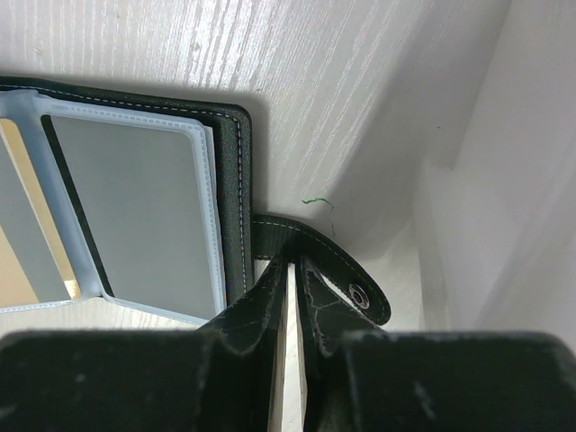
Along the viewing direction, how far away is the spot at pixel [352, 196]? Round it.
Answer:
5 inches
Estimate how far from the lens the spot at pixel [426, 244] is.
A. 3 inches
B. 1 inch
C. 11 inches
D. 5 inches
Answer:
D
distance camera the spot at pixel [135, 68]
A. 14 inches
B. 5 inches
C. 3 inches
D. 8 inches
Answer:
B
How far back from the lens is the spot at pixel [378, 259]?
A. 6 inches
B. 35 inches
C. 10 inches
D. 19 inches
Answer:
A
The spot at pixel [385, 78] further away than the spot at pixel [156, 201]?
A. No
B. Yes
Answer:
A
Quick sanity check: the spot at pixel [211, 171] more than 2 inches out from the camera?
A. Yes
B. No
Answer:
A
